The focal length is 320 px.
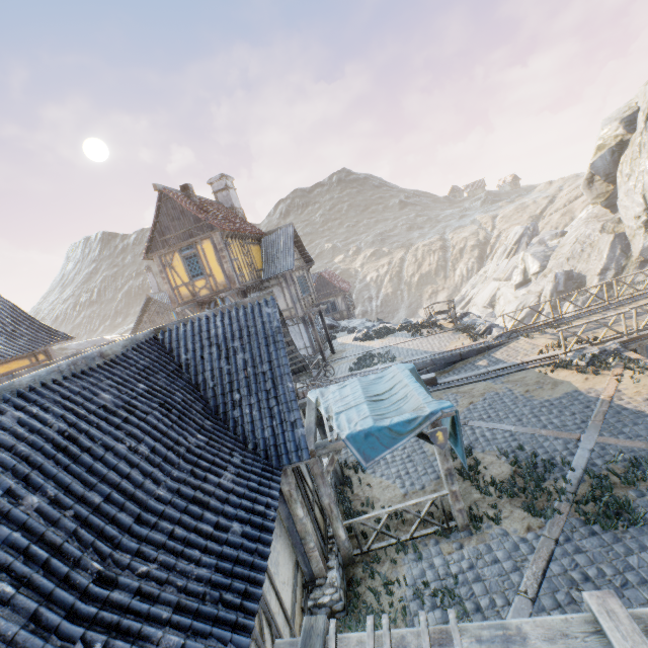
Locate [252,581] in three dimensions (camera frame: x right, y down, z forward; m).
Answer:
(-0.83, 2.99, 3.76)

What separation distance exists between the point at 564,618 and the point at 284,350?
5.53 meters

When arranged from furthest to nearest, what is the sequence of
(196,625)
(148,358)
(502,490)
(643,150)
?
(643,150) → (502,490) → (148,358) → (196,625)

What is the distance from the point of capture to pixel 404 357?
1938 cm

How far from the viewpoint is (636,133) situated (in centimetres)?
2784

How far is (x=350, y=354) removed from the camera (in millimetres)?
23203

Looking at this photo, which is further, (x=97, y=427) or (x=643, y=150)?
(x=643, y=150)

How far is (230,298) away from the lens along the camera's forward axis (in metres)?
18.0

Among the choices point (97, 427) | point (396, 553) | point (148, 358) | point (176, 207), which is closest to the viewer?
point (97, 427)

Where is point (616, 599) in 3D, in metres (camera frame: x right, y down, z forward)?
(2.59, 2.45, 2.87)

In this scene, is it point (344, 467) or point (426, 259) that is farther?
point (426, 259)

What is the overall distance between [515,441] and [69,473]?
10.6 metres

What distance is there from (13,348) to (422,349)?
19.4 metres

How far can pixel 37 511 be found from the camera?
3.28 metres

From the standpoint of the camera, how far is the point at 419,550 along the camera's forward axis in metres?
7.28

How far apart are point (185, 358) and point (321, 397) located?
3.84 meters

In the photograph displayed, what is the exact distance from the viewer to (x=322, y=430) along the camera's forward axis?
9.86 meters

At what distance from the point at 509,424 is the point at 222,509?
9574 mm

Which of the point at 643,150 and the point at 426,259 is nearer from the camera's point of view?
the point at 643,150

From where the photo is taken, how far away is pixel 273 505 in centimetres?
495

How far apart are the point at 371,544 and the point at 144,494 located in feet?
18.4

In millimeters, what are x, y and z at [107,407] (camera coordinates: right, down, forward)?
(-3292, 1272, 4934)

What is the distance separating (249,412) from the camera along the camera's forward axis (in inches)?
257
